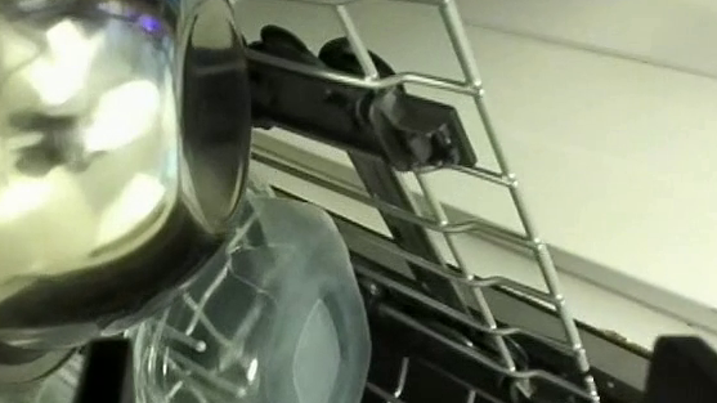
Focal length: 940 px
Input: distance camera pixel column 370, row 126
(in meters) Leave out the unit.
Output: 0.377
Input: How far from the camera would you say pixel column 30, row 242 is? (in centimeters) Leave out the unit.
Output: 28.8
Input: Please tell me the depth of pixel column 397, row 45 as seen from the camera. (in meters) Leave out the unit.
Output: 0.733
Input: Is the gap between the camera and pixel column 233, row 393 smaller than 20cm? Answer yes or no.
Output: No
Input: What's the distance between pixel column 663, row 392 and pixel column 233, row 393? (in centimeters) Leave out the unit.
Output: 29.1
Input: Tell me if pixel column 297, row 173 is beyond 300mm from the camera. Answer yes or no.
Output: Yes
